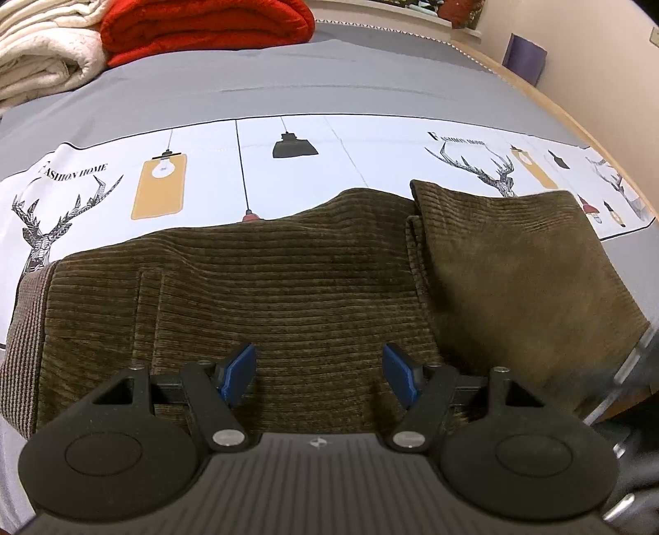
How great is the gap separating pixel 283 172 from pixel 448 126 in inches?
12.38

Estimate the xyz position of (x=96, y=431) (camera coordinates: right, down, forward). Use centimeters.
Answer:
(-5.2, 3.7, 5.0)

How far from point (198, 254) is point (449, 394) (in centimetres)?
18.0

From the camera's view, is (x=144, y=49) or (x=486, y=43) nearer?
(x=144, y=49)

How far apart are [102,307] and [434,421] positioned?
18.9 centimetres

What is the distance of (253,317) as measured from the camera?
194mm

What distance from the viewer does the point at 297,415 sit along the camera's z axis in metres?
0.168

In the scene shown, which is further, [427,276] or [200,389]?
[427,276]

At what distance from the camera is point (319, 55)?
1.887 ft

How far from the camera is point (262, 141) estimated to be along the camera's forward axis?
0.338 m

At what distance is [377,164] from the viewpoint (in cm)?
33.6

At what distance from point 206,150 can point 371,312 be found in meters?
0.263

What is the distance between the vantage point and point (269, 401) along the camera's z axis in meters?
0.170

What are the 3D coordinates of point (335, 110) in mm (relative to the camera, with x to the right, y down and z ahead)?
(22, -238, 406)

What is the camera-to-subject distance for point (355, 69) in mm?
541

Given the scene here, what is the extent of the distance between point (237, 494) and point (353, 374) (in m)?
0.148

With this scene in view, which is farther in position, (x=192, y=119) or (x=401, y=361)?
(x=192, y=119)

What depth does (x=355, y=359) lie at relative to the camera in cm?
19.0

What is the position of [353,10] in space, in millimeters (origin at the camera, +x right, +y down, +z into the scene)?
(136, -1066, 898)

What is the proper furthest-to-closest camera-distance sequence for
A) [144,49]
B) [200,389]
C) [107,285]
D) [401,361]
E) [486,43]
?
[486,43]
[144,49]
[107,285]
[401,361]
[200,389]

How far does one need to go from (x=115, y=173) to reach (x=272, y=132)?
20.1 centimetres

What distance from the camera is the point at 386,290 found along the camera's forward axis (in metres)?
0.219

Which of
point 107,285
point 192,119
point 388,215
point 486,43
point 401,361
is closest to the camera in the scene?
point 401,361
